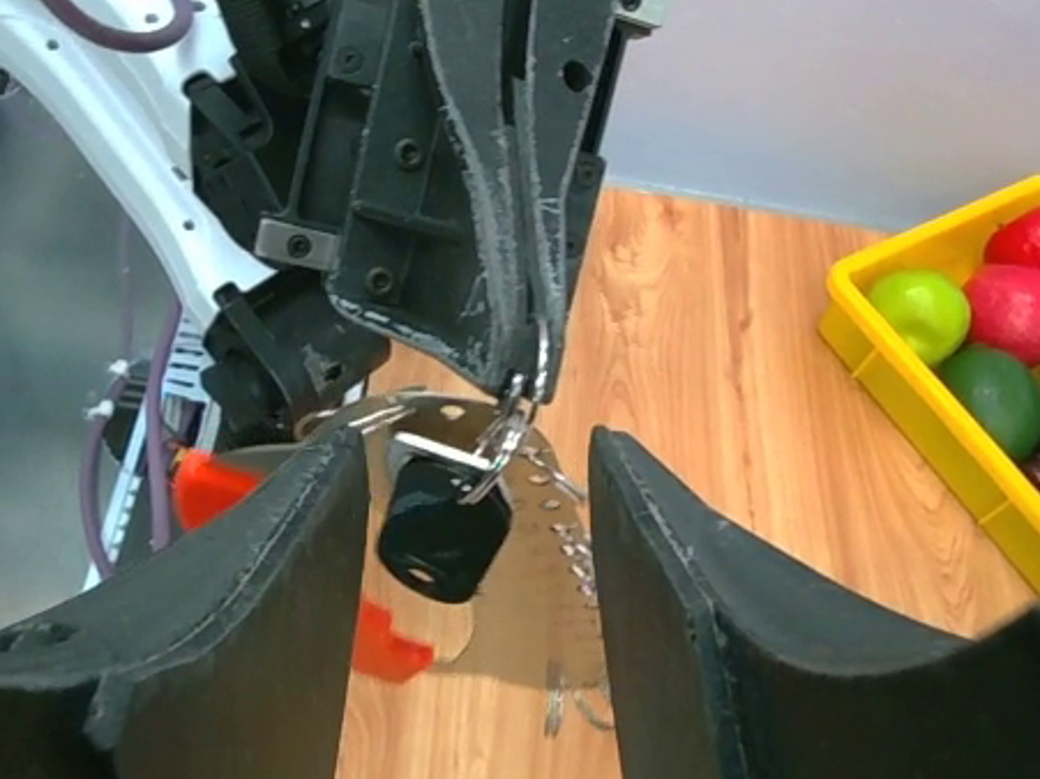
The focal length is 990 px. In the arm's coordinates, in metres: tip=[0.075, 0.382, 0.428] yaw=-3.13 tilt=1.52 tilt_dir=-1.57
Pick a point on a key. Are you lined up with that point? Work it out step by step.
Key: pixel (443, 538)
Spot straight below the gripper: (429, 513)
Offset right in the picture ≈ 0.003 m
Offset up in the picture ≈ -0.002 m
Picture right, in the arm's axes = (cos(yaw), sin(yaw)) = (cos(-3.13), sin(-3.13)) = (-1.000, -0.012)
Picture up, in the arm's axes = (-sin(yaw), cos(yaw)) = (0.012, -1.000)
Move = offset right · picture right + offset up · picture up = 0.003 · (-1.000, -0.012) + (-0.002) · (0.012, -1.000) = (-0.003, 0.002) m
New position = tip + move = (0.075, 0.382) + (-0.003, 0.002) = (0.072, 0.384) m
Length of the move = √((-0.003)² + 0.002²) = 0.004 m
Lined up (within 0.02 m)? 0.004 < 0.02, so yes
